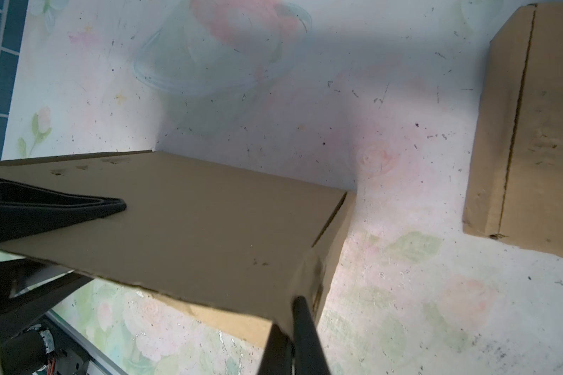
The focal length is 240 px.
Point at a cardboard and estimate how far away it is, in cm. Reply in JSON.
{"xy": [544, 200], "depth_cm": 16.9}
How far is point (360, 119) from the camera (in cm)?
26.0
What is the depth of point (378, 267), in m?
0.253
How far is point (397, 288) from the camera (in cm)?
24.7
